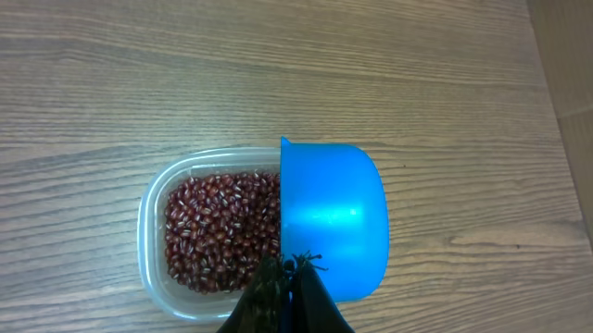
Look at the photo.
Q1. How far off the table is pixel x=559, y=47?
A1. Its height is 2.2 centimetres.

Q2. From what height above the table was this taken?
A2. The camera is at 29.3 centimetres.

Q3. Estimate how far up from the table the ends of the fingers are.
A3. The drop is 19.9 centimetres.

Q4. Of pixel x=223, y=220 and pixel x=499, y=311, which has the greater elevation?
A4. Pixel x=223, y=220 is higher.

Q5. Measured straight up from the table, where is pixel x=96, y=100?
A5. Its height is 0.0 centimetres.

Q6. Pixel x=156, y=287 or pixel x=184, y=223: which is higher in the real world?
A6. It's pixel x=156, y=287.

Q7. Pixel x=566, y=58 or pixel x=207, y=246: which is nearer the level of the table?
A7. Pixel x=566, y=58 is lower.

